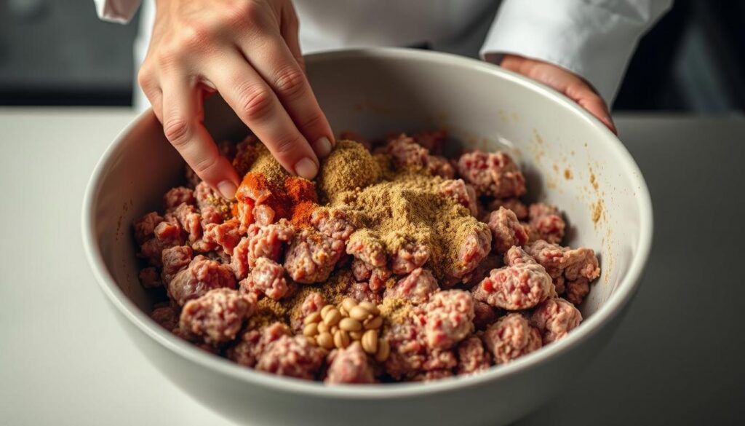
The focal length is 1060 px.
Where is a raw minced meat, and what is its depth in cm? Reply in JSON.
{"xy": [368, 261], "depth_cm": 66.2}
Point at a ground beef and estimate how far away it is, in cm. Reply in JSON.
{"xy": [516, 282], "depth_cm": 65.9}
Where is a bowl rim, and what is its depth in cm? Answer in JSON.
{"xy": [403, 387], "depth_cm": 55.9}
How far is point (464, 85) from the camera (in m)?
0.80
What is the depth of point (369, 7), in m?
0.88
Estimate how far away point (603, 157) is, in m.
0.72
